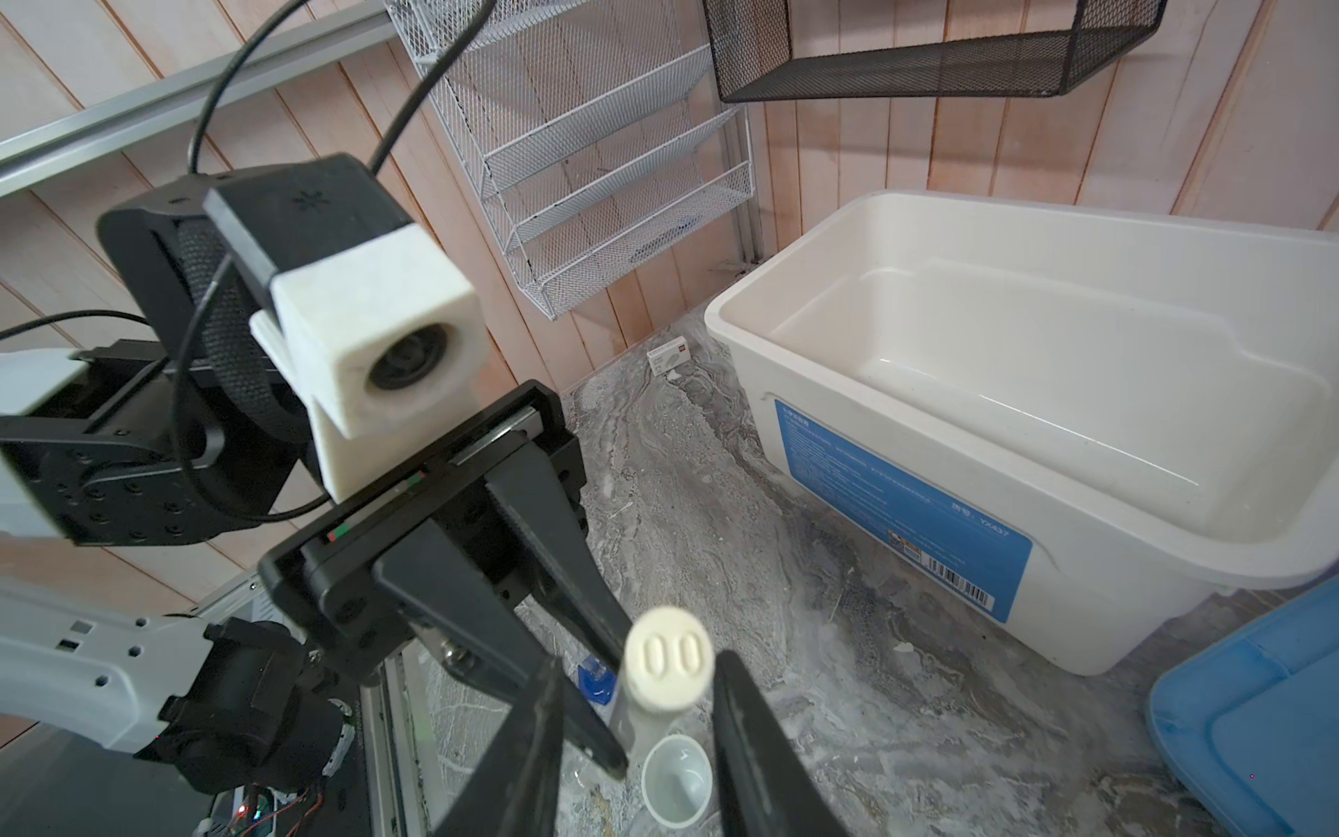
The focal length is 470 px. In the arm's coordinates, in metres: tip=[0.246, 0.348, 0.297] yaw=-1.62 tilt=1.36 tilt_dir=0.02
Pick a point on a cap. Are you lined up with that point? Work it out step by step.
Cap: pixel (670, 663)
Going straight down, the gripper lands: below the picture
Error right in the picture: about 0.011 m
Error up in the picture: about -0.005 m (measured in the arm's xy plane; from this camera angle, the point appears above the landing spot)
Picture right, in the arm's axes = (cos(yaw), sin(yaw)) = (cos(-1.62), sin(-1.62)) = (-0.049, -0.999)
Picture up, in the arm's axes = (-sin(yaw), cos(yaw)) = (0.999, -0.049)
Move = error right * picture right + error up * picture up = 0.011 * (-0.049, -0.999) + (-0.005) * (0.999, -0.049) = (-0.006, -0.011) m
Goal = tip + move = (0.246, 0.348) + (-0.006, -0.011) = (0.240, 0.337) m
Distance to move = sqrt((-0.006)^2 + (-0.011)^2) = 0.013 m
Lined up (within 0.02 m)? 0.013 < 0.02, so yes
